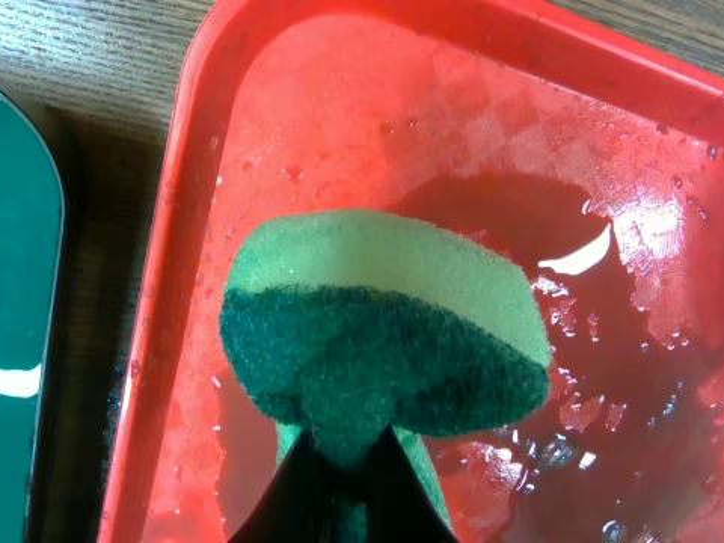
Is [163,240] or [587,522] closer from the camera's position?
[163,240]

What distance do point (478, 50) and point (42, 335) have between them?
0.156 m

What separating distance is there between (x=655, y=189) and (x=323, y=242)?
0.484 feet

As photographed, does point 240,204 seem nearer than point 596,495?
Yes

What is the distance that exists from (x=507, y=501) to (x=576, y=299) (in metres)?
0.097

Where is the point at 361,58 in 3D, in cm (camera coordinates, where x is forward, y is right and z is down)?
(13.9, 0.0, -6.1)

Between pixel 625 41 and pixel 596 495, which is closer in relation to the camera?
pixel 625 41

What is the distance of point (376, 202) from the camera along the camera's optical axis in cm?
15.5

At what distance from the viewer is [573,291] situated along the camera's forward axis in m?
0.183

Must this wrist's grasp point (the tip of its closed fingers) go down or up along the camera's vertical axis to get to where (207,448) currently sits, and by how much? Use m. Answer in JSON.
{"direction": "down", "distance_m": 0.029}

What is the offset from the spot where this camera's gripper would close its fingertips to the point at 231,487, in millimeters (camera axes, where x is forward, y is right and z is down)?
(86, -45, 47)

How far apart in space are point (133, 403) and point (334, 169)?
93mm

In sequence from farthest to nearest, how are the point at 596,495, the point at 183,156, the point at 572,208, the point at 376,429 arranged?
the point at 596,495, the point at 572,208, the point at 183,156, the point at 376,429

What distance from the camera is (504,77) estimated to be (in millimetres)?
150

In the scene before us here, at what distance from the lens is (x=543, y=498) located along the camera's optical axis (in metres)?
0.219

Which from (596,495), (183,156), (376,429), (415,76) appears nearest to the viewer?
(376,429)

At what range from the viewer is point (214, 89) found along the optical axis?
125 millimetres

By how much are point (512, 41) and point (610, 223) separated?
2.98 inches

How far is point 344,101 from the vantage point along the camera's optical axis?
143 mm

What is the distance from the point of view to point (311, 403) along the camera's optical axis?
82 mm

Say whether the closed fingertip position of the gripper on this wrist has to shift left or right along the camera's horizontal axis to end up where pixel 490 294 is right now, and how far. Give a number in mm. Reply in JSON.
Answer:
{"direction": "right", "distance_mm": 25}

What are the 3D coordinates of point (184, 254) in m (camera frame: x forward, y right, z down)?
(0.142, -0.052, -0.005)

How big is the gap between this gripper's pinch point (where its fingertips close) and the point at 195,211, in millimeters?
81

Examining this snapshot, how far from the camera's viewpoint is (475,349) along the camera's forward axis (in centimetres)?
8.1

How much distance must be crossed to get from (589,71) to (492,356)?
109 mm

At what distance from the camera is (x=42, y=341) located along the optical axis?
0.146m

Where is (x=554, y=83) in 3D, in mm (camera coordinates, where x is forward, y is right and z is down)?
(154, 60, -59)
